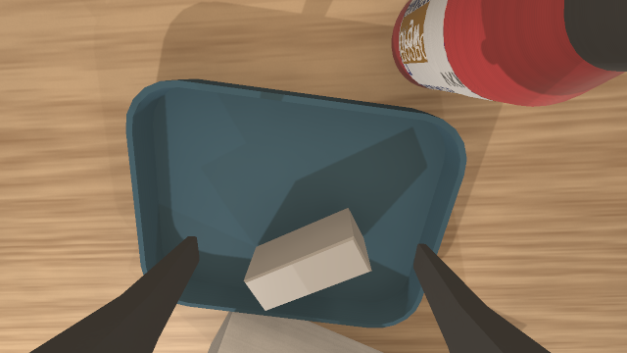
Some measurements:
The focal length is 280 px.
**Depth of the tray near (288, 185) from the viewer? Tell me briefly.**
Its depth is about 17 cm.

**Depth of the block near (308, 260) from the viewer? Tell me briefly.**
Its depth is about 15 cm.

**Depth of the bottle near (511, 47) from the viewer? Tell me briefly.**
Its depth is about 7 cm.

**Depth of the spot at pixel (310, 40) from the viewer? Tell me briefly.**
Its depth is about 15 cm.

**Depth of the spot at pixel (569, 242) from the viewer? Tell me briefly.**
Its depth is about 18 cm.

**Depth of the spot at pixel (189, 204) from the viewer? Tell me briefly.**
Its depth is about 18 cm.

